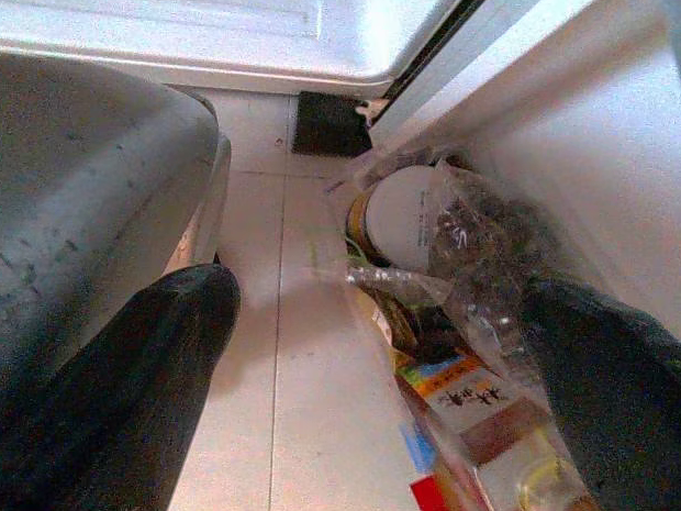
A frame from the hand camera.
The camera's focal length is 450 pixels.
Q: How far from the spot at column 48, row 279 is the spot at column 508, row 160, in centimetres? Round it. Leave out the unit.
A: 30
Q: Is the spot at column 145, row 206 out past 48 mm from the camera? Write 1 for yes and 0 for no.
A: 1
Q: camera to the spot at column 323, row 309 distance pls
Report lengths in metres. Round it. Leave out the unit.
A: 0.56
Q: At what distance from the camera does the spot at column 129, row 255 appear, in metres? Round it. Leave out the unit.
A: 0.10
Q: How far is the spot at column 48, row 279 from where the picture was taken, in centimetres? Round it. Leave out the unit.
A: 7
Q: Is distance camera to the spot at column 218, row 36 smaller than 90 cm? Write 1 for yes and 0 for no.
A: 1
